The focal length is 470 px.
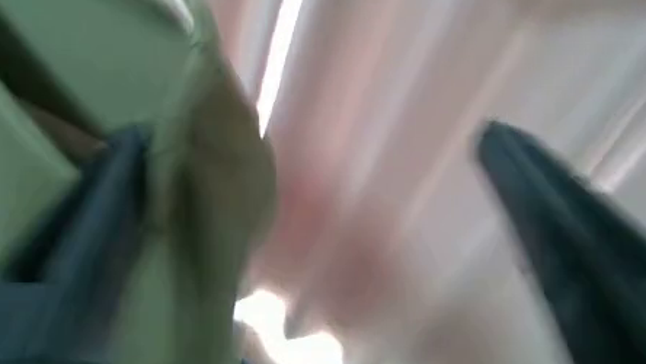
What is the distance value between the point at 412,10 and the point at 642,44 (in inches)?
9.56

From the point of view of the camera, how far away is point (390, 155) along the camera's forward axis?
2.364 feet

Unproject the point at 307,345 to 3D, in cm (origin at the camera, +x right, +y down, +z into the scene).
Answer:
(-3.6, 37.6, 110.1)

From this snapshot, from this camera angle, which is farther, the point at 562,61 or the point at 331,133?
the point at 331,133

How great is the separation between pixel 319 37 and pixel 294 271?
1.731 feet

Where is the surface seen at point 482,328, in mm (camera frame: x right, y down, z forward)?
(278, 256, 858)

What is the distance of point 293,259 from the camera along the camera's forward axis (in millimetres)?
980

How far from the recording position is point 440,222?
2.472ft

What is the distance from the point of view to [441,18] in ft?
1.869

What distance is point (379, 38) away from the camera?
2.032 feet

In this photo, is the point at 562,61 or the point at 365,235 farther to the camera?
the point at 365,235

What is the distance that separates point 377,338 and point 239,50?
65.9 cm

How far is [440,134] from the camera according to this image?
66.3cm

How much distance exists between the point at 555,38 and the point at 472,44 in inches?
3.49

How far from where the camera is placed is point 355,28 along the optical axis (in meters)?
0.623

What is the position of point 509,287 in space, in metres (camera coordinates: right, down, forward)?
(0.295, 0.166, 0.774)

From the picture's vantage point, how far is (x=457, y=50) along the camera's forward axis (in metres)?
0.585

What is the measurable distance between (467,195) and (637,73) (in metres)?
0.263

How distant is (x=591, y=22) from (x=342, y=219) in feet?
1.582

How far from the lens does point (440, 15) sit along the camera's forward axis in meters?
0.568
